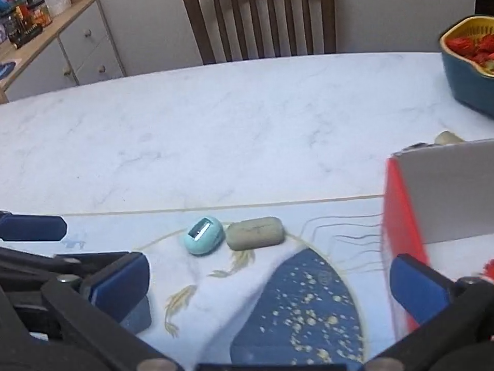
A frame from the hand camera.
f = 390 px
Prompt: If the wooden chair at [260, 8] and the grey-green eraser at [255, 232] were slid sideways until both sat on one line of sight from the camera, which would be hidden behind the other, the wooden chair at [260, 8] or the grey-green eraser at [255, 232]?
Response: The wooden chair

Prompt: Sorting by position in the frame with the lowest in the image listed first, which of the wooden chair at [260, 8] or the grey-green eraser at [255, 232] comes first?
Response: The grey-green eraser

